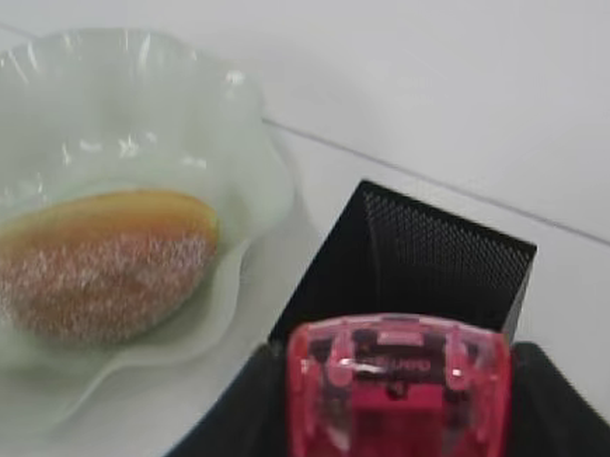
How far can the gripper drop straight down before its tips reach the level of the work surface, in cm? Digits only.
20.8
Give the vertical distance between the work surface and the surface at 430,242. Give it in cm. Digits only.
8.5
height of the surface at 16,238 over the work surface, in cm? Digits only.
5.9
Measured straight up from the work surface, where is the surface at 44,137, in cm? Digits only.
1.9
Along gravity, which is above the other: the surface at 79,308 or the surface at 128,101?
surface at 79,308
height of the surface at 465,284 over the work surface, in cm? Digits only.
6.4
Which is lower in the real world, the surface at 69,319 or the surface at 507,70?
surface at 507,70
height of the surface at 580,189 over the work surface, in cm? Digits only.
0.0
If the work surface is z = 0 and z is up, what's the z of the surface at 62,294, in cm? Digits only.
5.5
